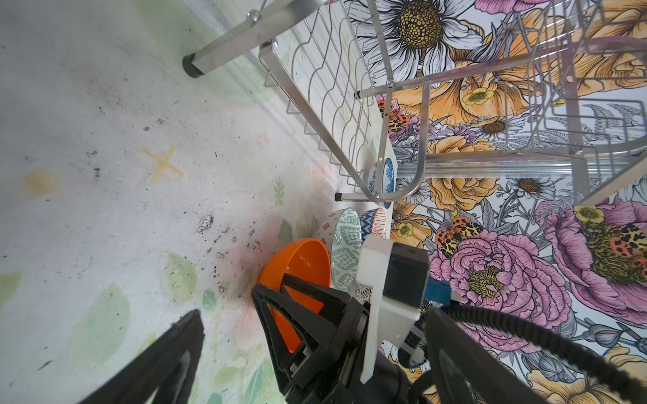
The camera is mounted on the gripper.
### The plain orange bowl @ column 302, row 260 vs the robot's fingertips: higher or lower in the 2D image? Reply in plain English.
In the 2D image, the plain orange bowl @ column 302, row 260 appears higher than the robot's fingertips.

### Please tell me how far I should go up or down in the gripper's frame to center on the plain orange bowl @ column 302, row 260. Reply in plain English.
Move the gripper 11.5 cm down.

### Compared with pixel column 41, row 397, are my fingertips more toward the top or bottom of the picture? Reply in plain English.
The fingertips are closer to the top edge than pixel column 41, row 397.

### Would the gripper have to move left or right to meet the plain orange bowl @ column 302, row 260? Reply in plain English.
Left, as far as I can tell.

